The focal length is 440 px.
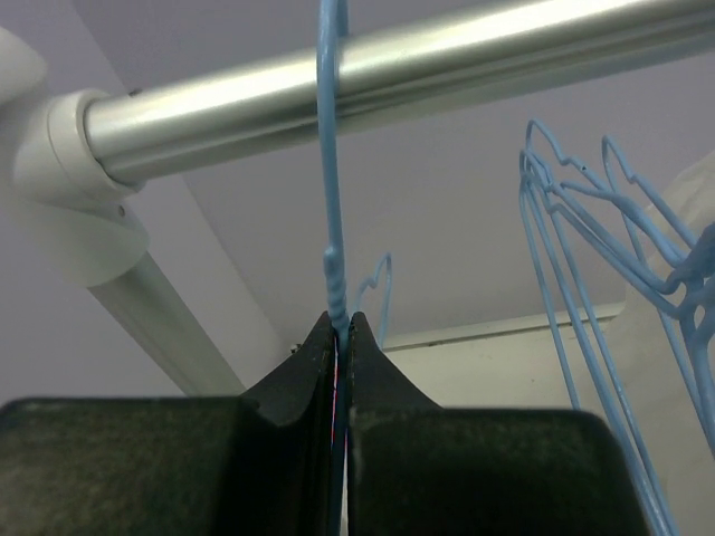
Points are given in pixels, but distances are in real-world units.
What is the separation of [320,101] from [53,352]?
1.038 ft

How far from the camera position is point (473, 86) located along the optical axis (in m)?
0.087

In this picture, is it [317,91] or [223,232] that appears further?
[223,232]

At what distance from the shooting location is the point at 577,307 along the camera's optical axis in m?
0.621

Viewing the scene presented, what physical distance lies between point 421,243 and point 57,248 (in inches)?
18.47

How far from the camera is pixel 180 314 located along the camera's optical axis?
0.148 metres

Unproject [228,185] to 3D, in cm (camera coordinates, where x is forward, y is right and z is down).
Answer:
(49.5, -15.5, -9.7)

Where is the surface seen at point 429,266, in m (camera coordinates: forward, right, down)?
(0.583, 0.086, -0.007)

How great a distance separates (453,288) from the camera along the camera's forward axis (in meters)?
0.611

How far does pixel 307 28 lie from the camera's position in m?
0.383

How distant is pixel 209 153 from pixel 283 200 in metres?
0.417

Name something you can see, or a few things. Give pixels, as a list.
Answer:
- hanger (330, 212)

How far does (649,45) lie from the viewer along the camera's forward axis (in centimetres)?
8.2

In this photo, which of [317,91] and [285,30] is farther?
[285,30]

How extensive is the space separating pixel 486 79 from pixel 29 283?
1.088ft

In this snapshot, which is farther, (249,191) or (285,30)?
(249,191)

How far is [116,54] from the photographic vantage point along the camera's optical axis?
402 mm

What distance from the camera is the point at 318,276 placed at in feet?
1.969
